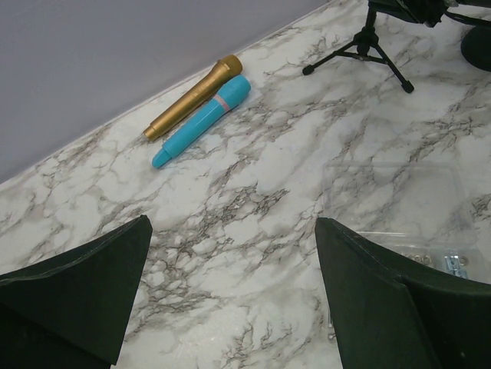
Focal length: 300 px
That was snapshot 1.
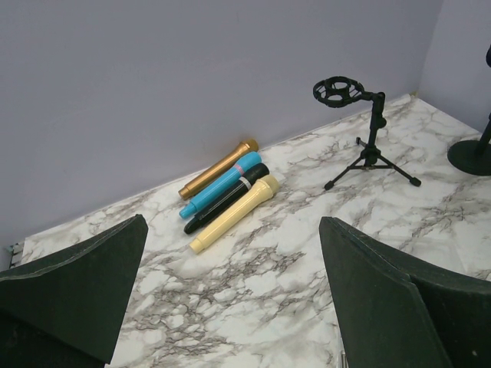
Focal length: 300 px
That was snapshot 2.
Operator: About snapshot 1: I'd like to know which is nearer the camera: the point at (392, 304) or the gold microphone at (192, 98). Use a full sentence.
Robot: Of the point at (392, 304) and the gold microphone at (192, 98), nearest the camera position is the point at (392, 304).
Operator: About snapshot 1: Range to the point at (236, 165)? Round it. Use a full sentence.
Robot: The camera is separated from the point at (236, 165) by 0.54 m.
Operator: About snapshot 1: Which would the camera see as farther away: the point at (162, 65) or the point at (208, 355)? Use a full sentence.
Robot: Between the point at (162, 65) and the point at (208, 355), the one lying at greater depth is the point at (162, 65).
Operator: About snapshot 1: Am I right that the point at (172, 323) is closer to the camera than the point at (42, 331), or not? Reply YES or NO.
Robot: NO.
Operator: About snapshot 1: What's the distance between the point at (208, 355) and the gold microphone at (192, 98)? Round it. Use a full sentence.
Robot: The distance of the point at (208, 355) from the gold microphone at (192, 98) is about 0.44 m.
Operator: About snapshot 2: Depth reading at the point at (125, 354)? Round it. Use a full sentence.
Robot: The z-distance from the camera to the point at (125, 354) is 0.48 m.
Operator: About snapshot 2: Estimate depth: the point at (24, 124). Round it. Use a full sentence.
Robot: Looking through the camera, the point at (24, 124) is about 0.55 m away.
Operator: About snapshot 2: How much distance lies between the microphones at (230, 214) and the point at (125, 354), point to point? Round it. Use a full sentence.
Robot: The direct distance between the microphones at (230, 214) and the point at (125, 354) works out to 0.30 m.
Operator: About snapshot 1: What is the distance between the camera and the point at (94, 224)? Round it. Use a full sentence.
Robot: From the lens, the point at (94, 224) is about 0.54 m away.
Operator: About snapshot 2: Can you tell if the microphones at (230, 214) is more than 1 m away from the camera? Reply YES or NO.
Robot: NO.
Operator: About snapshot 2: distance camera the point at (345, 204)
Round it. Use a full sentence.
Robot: The point at (345, 204) appears at a camera distance of 0.64 m.
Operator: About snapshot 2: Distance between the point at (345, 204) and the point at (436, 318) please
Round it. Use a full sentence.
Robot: The segment joining the point at (345, 204) and the point at (436, 318) has a length of 0.60 m.
